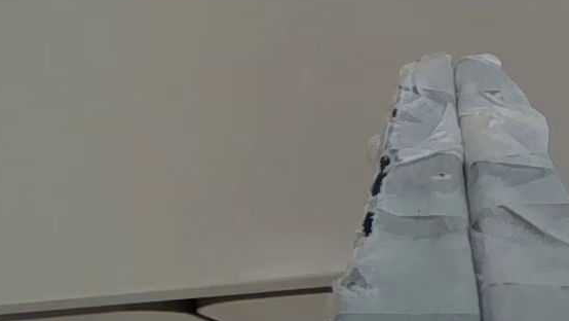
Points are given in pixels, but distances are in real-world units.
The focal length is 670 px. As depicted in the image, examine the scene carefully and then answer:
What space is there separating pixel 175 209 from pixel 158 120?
0.107ft

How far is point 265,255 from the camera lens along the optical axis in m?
0.216

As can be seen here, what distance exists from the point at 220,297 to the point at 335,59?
3.48 inches

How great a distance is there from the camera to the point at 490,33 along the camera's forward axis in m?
0.226

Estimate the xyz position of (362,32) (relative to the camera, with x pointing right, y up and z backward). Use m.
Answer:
(0.028, 0.046, -0.236)

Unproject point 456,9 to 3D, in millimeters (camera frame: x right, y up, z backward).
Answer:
(62, 54, -232)

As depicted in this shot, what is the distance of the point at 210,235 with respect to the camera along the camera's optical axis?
0.221 m

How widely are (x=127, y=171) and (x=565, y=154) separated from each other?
0.145 m

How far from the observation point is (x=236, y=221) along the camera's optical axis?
221mm

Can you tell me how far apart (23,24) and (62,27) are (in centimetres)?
1.5

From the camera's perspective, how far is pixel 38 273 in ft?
0.750

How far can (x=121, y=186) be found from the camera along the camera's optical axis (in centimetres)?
23.3

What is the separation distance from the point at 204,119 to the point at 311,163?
41 millimetres

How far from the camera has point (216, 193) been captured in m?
0.226

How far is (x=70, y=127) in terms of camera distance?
24.5 cm

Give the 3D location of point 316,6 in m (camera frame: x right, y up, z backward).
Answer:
(0.012, 0.056, -0.243)

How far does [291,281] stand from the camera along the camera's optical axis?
0.212 metres

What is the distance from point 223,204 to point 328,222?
0.035 meters
